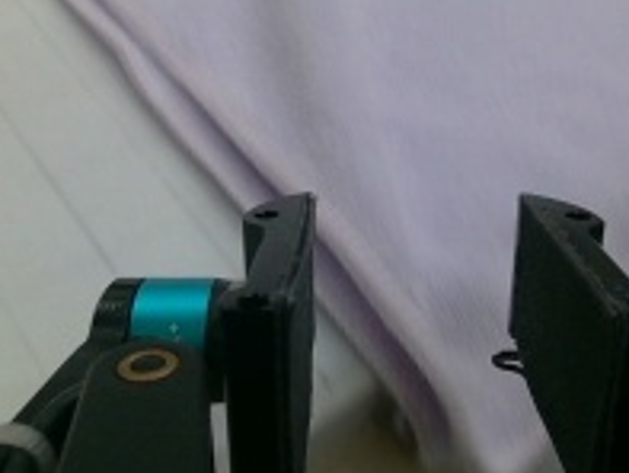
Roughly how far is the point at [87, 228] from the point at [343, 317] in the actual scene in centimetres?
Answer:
~5.7 cm.
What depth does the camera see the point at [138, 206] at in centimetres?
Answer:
~15.0 cm.
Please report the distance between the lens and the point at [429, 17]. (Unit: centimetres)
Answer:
~21.6 cm.
